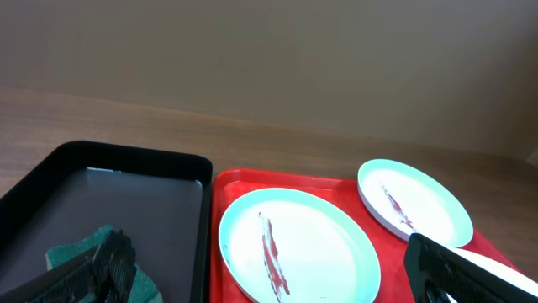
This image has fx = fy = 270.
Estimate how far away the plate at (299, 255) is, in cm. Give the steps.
True size: about 18.2 cm
Opposite edges: (219, 245), (372, 244)
Apparent size = sqrt((372 - 219)^2 + (245 - 244)^2) = 153 px
Depth = focal length * true size / apparent size = 270 * 18.2 / 153 = 32.1 cm
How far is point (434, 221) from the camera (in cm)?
42.9
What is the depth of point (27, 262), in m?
0.239
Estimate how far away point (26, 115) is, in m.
0.440
